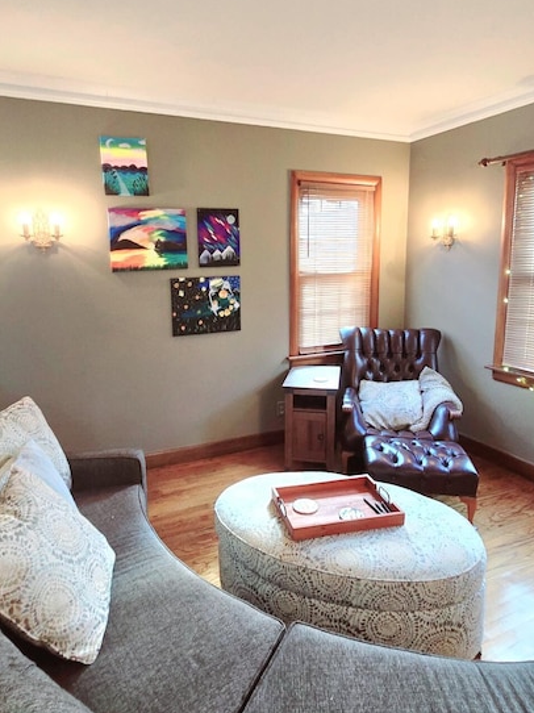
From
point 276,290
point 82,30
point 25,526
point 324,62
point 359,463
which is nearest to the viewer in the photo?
point 25,526

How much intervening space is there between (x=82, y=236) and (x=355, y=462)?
239 centimetres

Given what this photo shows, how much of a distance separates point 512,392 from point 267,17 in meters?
2.88

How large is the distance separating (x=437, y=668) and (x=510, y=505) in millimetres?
2057

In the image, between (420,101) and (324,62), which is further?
(420,101)

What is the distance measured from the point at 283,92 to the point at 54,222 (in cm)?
177

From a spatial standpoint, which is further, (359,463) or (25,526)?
(359,463)

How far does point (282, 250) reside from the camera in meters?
3.62

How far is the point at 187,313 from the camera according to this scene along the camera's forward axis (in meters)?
3.37

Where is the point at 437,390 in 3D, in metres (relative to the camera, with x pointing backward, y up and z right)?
(-3.24, -0.22, 1.21)

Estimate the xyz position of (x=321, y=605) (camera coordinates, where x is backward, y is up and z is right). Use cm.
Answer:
(-155, -82, 18)

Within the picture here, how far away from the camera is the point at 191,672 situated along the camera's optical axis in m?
1.16

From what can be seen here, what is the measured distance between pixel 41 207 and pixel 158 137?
3.04ft

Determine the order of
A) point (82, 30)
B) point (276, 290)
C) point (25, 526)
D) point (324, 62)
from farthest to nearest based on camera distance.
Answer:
point (276, 290), point (324, 62), point (82, 30), point (25, 526)

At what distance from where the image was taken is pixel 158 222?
313 centimetres

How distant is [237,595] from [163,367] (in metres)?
1.91

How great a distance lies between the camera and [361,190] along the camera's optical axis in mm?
3868

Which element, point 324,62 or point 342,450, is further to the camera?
point 342,450

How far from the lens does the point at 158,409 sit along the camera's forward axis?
3417 millimetres

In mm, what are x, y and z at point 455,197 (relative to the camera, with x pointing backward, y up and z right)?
(-3582, 1294, 1520)

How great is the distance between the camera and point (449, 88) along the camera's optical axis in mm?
2954

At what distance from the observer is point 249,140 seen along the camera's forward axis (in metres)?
3.35

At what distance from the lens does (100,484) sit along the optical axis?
2174 millimetres
